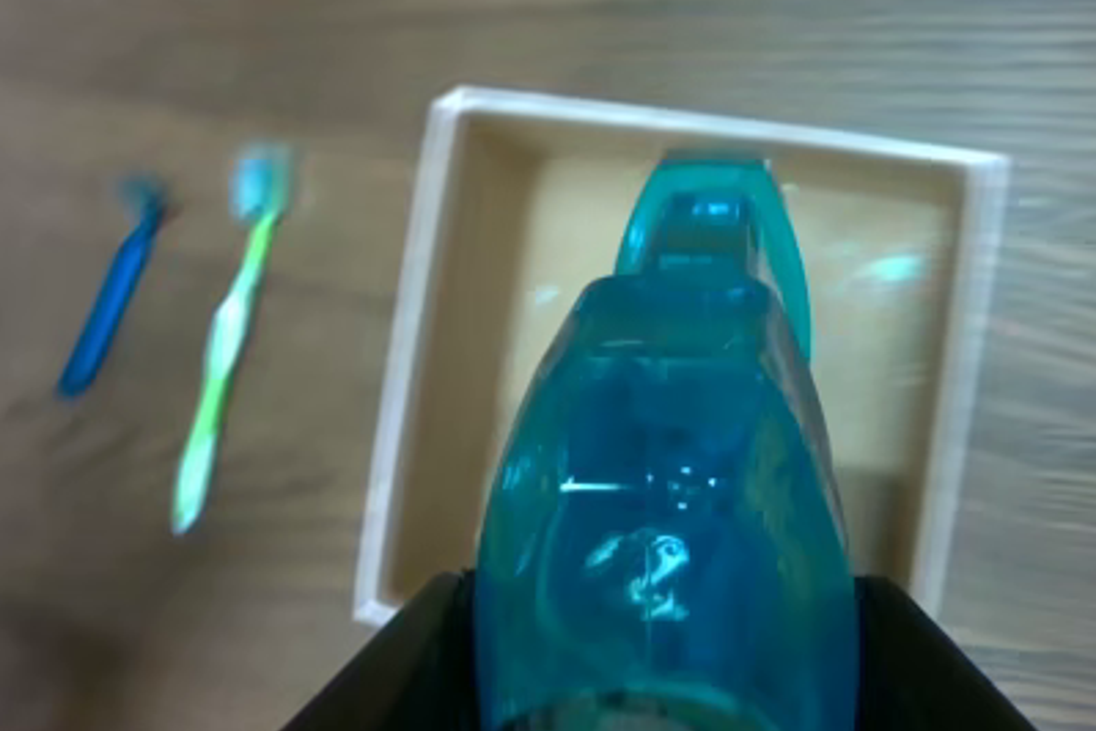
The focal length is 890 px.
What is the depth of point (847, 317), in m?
0.383
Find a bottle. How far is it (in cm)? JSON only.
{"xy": [663, 605], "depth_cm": 7.7}
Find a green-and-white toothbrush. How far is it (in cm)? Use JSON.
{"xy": [262, 180], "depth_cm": 44.0}
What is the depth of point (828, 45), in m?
0.391
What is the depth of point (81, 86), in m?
0.464
